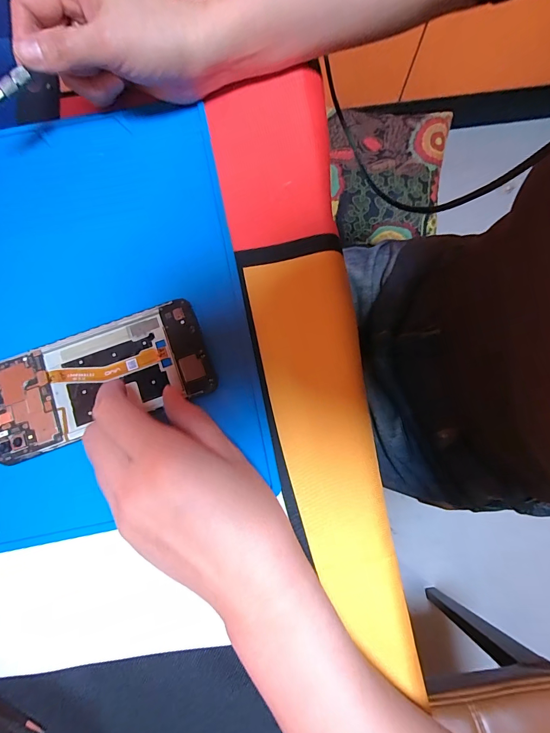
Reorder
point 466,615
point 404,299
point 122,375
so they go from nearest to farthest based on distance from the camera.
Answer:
point 122,375 → point 404,299 → point 466,615

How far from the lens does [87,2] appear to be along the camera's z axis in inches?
9.58

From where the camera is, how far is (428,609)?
34.99 inches

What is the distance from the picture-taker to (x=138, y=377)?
0.238 m

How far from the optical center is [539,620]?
3.057 ft

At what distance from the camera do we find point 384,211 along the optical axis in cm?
105.8

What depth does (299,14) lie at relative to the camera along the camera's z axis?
282 millimetres

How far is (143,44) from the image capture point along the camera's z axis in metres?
0.252

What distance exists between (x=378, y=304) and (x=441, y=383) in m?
0.150

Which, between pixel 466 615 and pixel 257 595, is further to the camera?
pixel 466 615

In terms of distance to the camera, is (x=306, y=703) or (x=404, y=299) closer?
(x=306, y=703)

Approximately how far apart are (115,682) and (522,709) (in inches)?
23.73

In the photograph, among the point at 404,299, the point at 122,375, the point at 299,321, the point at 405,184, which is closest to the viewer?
the point at 122,375

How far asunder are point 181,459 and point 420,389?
30.8cm

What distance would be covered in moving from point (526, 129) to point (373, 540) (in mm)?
1629

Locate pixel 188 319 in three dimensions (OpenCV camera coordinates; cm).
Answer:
(-6.1, -3.1, 24.7)

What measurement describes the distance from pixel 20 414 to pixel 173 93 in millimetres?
263

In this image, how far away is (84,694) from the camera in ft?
0.610

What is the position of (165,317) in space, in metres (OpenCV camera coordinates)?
(-0.077, -0.032, 0.247)

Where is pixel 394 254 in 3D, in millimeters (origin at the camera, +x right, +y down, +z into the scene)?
(162, -151, 510)

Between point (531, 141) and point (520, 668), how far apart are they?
1577 millimetres

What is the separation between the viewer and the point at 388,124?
1.135 metres

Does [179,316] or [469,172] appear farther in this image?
[469,172]
